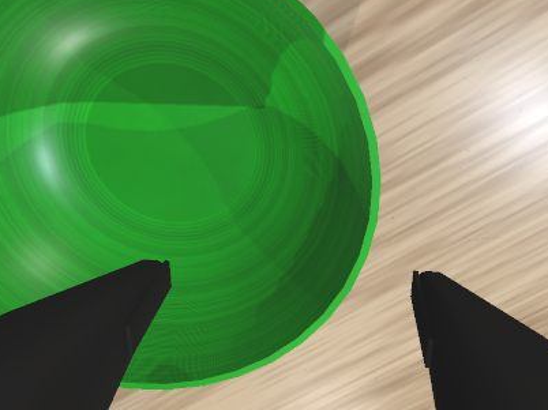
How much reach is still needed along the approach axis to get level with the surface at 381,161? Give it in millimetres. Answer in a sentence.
The axial distance from the jaws to the surface at 381,161 is 110 millimetres.
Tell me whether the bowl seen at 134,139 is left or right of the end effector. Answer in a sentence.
From the hand's current position, the bowl seen at 134,139 is to the left.
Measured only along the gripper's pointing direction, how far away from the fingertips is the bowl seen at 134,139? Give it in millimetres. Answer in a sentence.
The gripper's remaining advance to be level with the bowl seen at 134,139 is 103 millimetres.
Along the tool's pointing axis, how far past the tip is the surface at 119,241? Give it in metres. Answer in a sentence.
The approach-axis offset between the TCP and the surface at 119,241 is 0.099 metres.
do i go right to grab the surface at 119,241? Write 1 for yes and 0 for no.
0
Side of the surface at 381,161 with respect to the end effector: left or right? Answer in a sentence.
Aligning the TCP with the surface at 381,161 requires a shift to the right.
